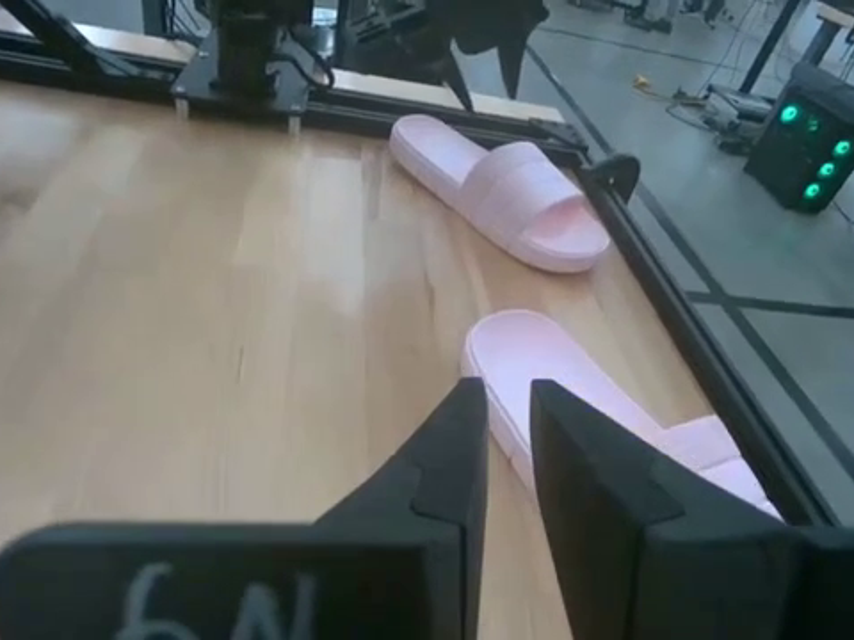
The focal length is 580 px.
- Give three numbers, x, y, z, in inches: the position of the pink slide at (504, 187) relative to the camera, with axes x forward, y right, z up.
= [19.4, 2.1, 4.5]
